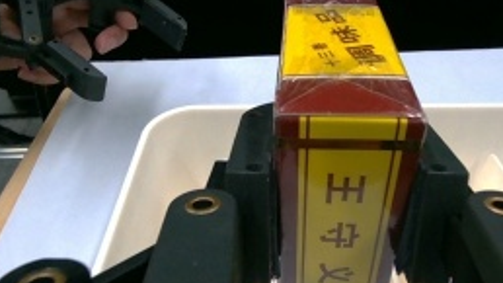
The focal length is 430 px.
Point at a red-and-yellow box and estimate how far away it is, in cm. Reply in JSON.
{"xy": [351, 121], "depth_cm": 6.7}
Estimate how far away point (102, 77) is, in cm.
25.9
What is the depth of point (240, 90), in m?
0.419
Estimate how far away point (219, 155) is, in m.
0.248
